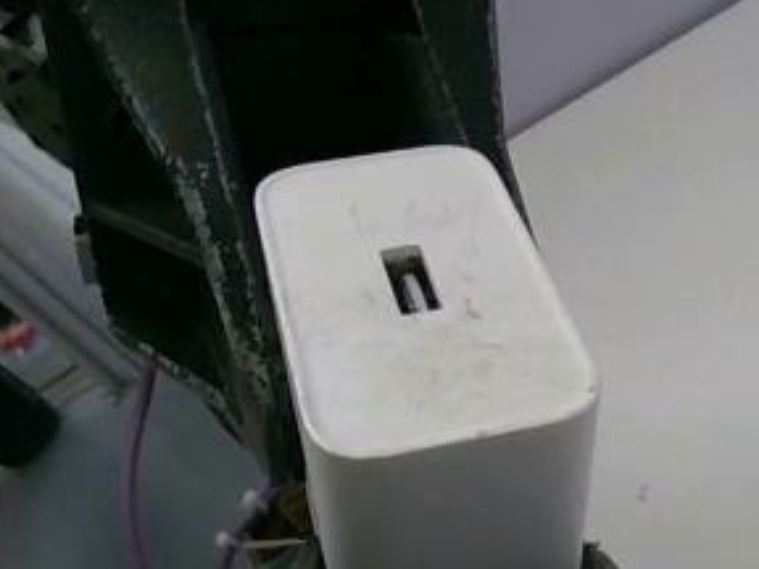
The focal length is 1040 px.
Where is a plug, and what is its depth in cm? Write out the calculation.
Location: (441, 364)
Opposite edges: (307, 456), (597, 402)
Apparent size = sqrt((597 - 307)**2 + (456 - 402)**2) = 295 px
True size ~ 2.9 cm
Distance = focal length * true size / apparent size = 1040 * 2.9 / 295 = 10.2 cm
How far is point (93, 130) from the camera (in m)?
0.178
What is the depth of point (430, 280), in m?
0.118
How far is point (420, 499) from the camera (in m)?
0.105
